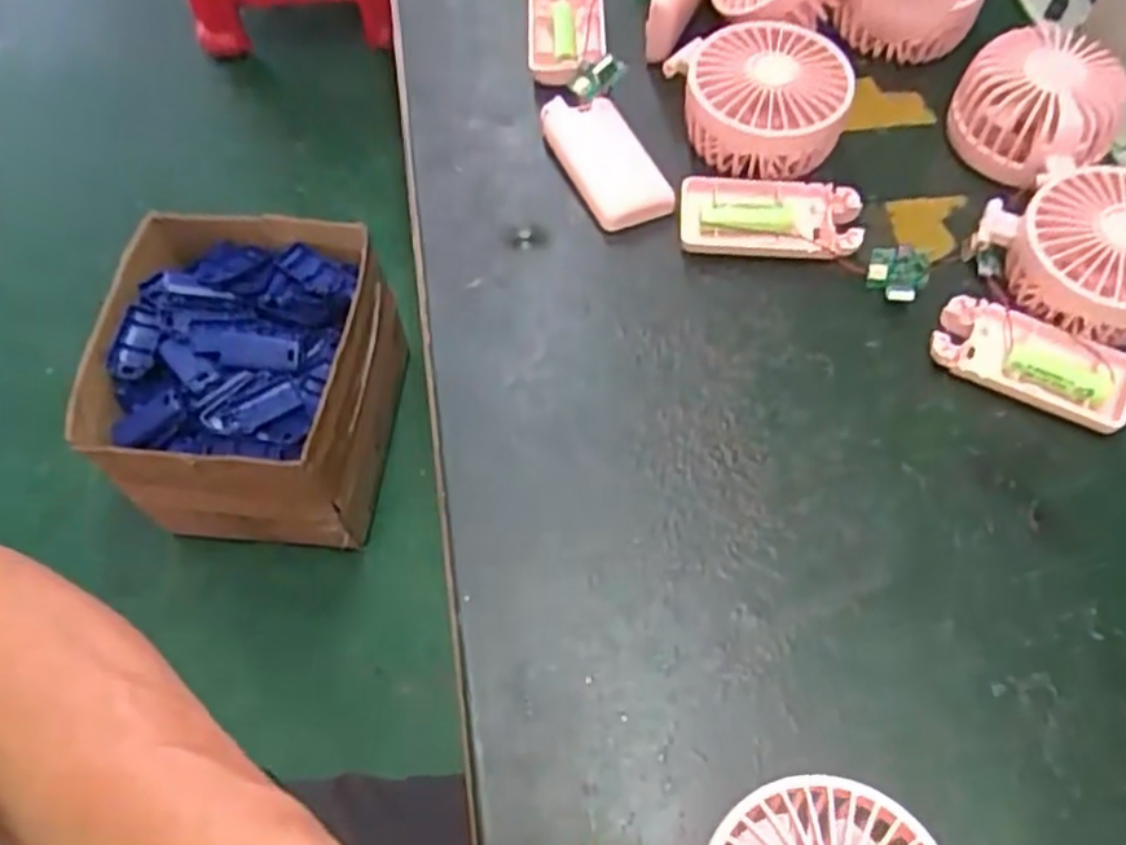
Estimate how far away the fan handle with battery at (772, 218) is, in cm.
45.5
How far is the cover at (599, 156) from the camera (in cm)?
46.3
